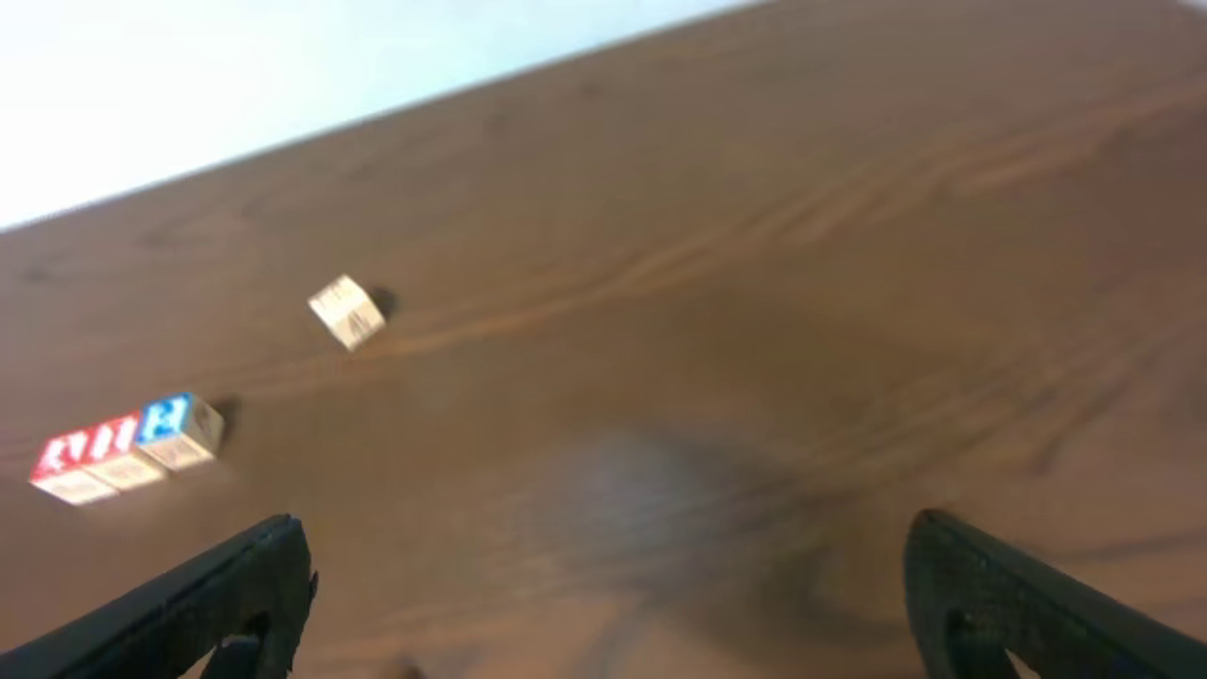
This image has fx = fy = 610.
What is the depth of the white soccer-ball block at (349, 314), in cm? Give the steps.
Actual size: about 4.1 cm
Endpoints: (328, 286), (367, 338)
Apparent size = sqrt((367 - 328)^2 + (338 - 286)^2) = 65 px
Depth = focal length * actual size / apparent size = 610 * 4.1 / 65 = 38.5 cm
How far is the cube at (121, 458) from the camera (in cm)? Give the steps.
Actual size: about 4.1 cm
Endpoints: (109, 421), (130, 487)
Apparent size = sqrt((130 - 109)^2 + (487 - 421)^2) = 69 px
Depth = focal length * actual size / apparent size = 610 * 4.1 / 69 = 36.2 cm
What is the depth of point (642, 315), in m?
0.373
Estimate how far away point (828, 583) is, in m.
0.257
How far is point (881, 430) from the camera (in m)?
0.295
